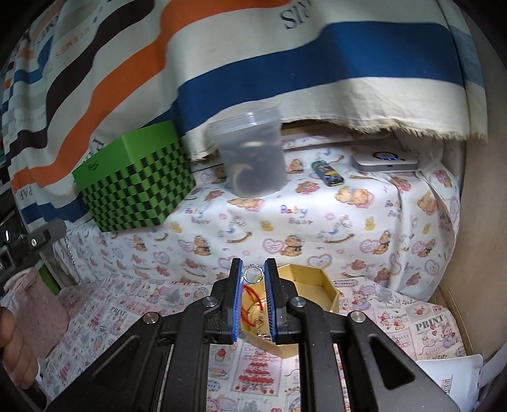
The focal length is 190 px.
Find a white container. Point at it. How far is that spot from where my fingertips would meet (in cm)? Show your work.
Where the fingertips would meet: pixel (255, 267), depth ≈ 12.9 cm
White container: pixel (247, 140), depth ≈ 20.8 cm
Ahead = object depth - fingertip depth = 20.8 - 12.9 = 7.9 cm
Right of the fingertips ≈ -0.8 cm
Down from the fingertips ≈ -11.8 cm
Distance = √(ahead² + right² + down²) = √(7.9² + (-0.8)² + (-11.8)²) = 14.2 cm
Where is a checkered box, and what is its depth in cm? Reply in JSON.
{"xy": [134, 195], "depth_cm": 22.6}
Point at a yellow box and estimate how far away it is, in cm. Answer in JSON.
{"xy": [312, 284], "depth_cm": 26.2}
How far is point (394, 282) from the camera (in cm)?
22.1
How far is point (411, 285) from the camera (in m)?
0.25
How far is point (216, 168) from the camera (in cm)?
33.6
